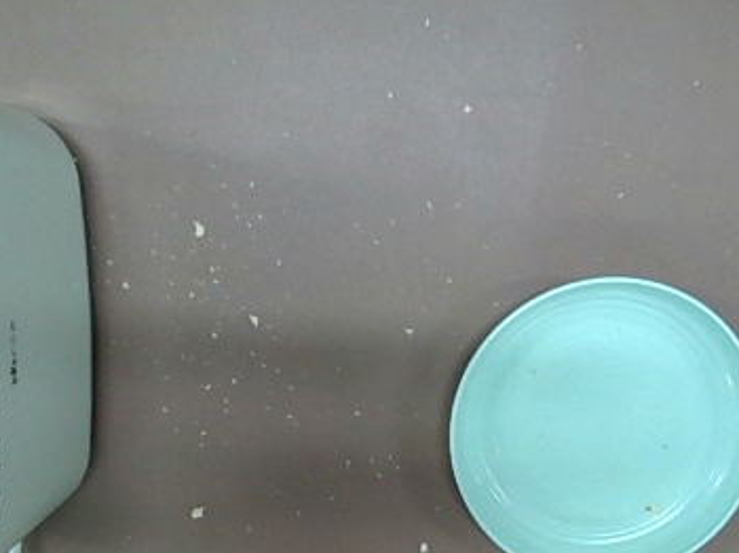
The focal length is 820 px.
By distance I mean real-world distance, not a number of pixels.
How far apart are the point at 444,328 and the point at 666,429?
0.159m

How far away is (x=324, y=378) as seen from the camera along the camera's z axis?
525 mm

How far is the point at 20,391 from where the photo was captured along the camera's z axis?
0.409 meters

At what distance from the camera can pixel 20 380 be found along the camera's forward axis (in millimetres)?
409

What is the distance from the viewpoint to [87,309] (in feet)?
1.658

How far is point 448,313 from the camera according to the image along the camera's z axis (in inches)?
20.45

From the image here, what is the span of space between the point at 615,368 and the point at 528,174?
0.135 metres

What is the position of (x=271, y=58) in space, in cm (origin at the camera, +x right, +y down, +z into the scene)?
(-5.9, -13.1, 50.8)

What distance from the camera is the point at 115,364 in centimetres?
52.7

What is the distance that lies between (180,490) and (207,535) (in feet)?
0.116

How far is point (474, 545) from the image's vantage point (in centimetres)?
53.3

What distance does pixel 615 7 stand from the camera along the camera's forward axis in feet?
1.640

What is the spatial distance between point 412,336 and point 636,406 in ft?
0.498

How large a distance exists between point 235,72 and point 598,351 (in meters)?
0.283

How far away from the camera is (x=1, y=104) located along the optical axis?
51.4 centimetres

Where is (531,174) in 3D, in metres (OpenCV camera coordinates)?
(0.100, -0.063, 0.510)

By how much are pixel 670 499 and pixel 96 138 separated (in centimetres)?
43.2

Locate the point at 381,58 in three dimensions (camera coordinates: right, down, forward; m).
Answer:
(0.008, -0.131, 0.506)
